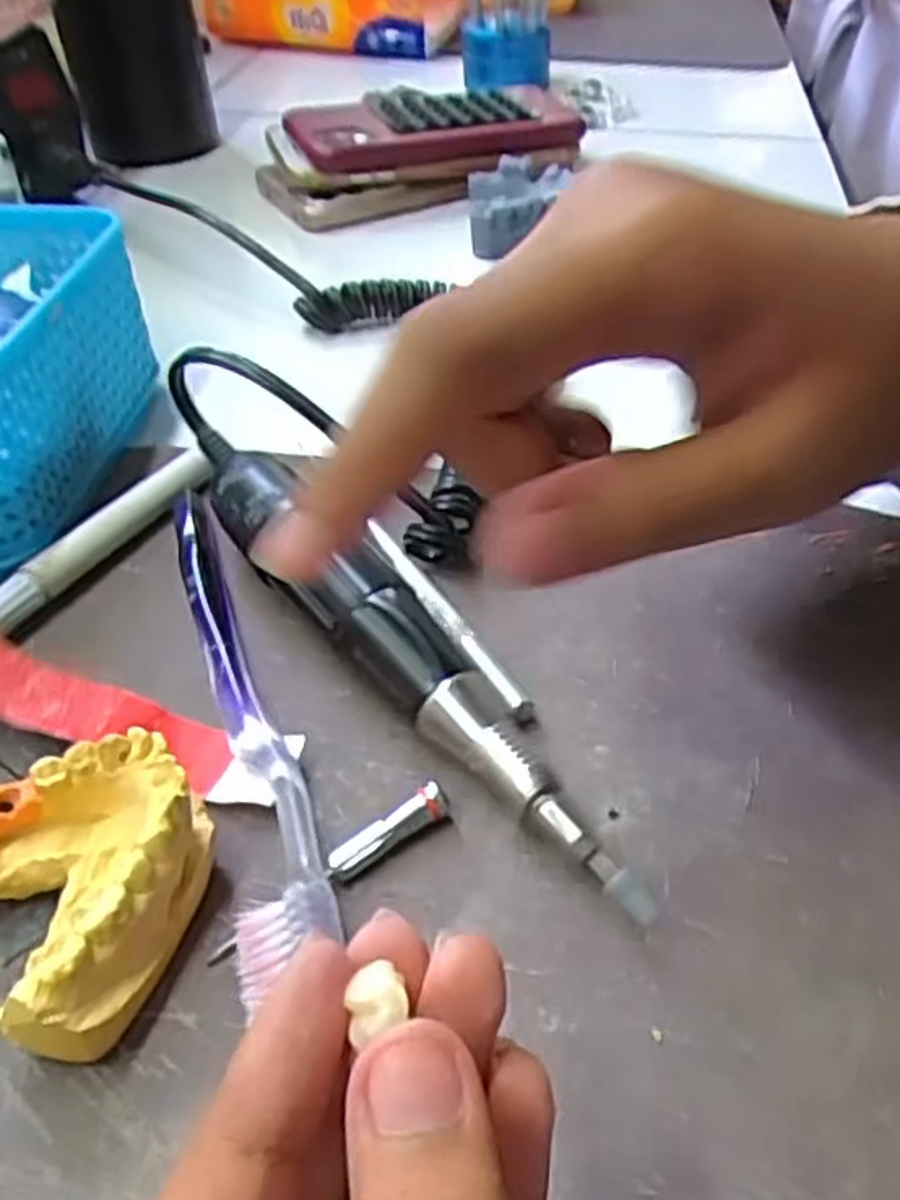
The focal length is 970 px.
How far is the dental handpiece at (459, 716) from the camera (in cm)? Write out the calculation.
Edges: (211, 460), (653, 913)
Actual size ≈ 16.0 cm
Size in the image = √((653 - 211)² + (913 - 460)²) = 633 px
Depth = focal length × actual size / size in the image = 970 × 16.0 / 633 = 24.5 cm
